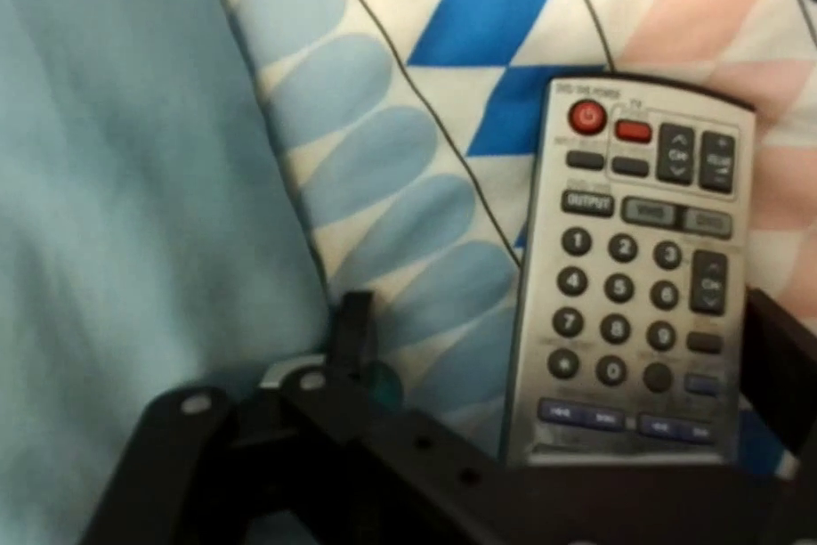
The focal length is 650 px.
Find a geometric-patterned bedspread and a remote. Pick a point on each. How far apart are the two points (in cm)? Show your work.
Geometric-patterned bedspread: pixel (415, 7), depth ≈ 14.8 cm
Remote: pixel (633, 279), depth ≈ 14.2 cm
Offset in the image plane ≈ 7.7 cm
Depth offset = 14.8 - 14.2 = 0.6 cm
Total distance = √(offset in the image plane² + depth offset²) = √(7.7² + 0.6²) = 7.7 cm
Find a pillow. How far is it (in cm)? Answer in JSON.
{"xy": [87, 274], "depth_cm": 10.2}
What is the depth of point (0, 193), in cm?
9.7
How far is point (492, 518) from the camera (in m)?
0.074
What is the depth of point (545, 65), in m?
0.152
